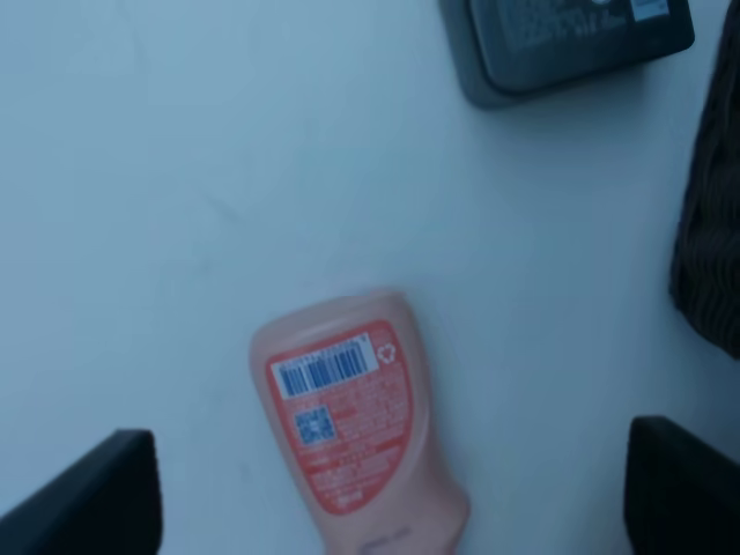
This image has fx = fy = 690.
Could you work out the distance between the spot at (265, 71) and the spot at (202, 375)? Measure in centimetres. Reply in plain English. -> Estimated: 10.3 centimeters.
From where this photo was taken, how far away is the pink bottle @ (347, 416)? Measure in centimetres. Reply in plain English. -> Close to 21.3 centimeters.
the depth at the spot at (139, 263)? Measure in centimetres. Reply in plain English. -> 23.0 centimeters or so.
How far off is the spot at (376, 288) from whoever took this picture? Measure in centimetres. Reply in plain English. -> Somewhere near 24.0 centimeters.
depth from camera for the spot at (265, 71)
Measure in centimetres. Reply in plain English. -> About 22.4 centimeters from the camera.
